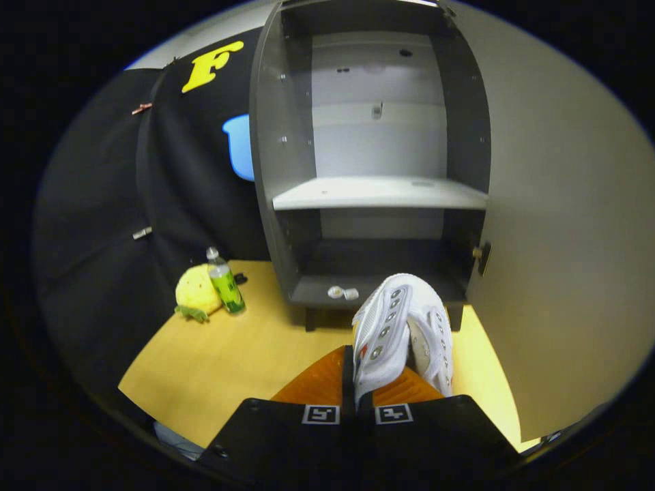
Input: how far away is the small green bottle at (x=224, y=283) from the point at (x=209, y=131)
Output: 61.5 cm
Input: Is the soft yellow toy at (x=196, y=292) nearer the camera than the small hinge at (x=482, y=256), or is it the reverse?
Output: the small hinge
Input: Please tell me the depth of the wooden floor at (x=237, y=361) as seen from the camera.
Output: 39.4 cm
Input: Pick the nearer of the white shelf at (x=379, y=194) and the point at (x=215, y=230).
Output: the white shelf at (x=379, y=194)
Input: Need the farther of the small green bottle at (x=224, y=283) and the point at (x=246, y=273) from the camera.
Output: the point at (x=246, y=273)
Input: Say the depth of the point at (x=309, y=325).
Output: 46.6 cm
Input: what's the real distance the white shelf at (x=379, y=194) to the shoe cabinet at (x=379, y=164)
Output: 26.7 cm
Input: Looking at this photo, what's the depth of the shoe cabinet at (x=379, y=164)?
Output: 53.8 cm
